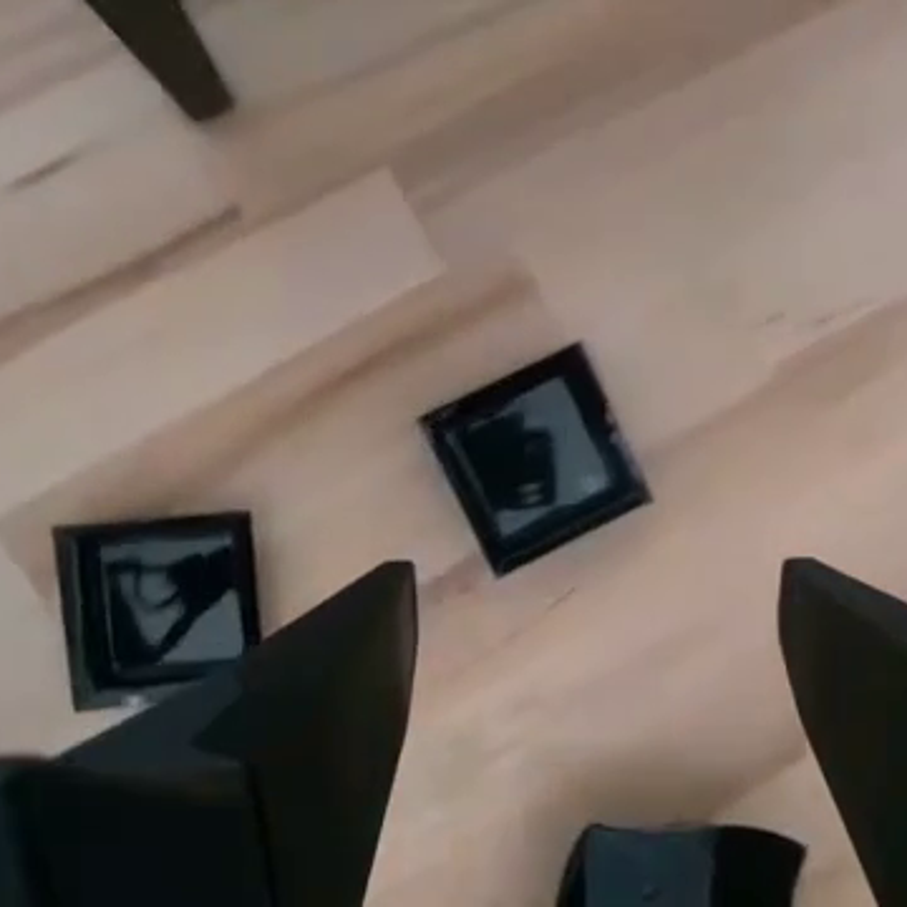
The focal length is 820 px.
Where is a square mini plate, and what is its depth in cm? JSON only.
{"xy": [527, 442], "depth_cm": 28.5}
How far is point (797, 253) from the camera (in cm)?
30.6
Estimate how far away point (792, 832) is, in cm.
32.7
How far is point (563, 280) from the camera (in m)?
0.29
